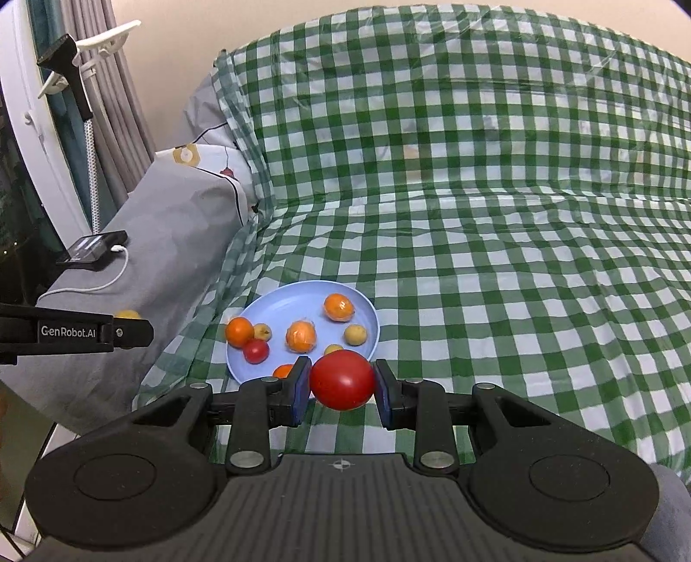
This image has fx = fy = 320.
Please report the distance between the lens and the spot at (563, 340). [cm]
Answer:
About 33.6 cm from the camera.
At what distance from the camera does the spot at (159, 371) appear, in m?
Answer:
I'd say 0.367 m.
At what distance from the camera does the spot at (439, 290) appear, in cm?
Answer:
Roughly 44.8 cm.
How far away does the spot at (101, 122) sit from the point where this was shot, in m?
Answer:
Depth: 0.606 m.
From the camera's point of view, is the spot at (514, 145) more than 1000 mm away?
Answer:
Nope
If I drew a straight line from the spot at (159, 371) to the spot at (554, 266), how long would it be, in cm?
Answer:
Just about 60.3 cm.
